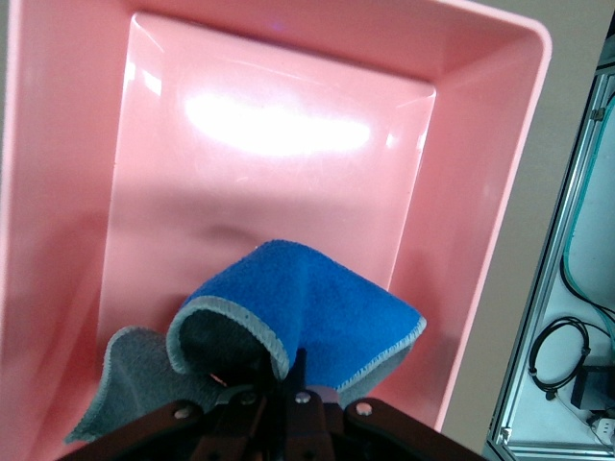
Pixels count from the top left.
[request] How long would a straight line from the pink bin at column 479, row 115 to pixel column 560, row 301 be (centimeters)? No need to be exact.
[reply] 115 cm.
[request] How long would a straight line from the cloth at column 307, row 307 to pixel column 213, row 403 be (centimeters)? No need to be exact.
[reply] 6 cm.
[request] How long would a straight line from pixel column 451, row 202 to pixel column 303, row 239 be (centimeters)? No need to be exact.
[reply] 11 cm.
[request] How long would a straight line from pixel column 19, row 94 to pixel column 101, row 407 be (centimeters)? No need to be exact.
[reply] 15 cm.
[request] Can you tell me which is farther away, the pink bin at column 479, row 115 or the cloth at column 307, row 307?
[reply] The pink bin.
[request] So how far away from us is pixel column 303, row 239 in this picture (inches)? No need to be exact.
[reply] 11 in.
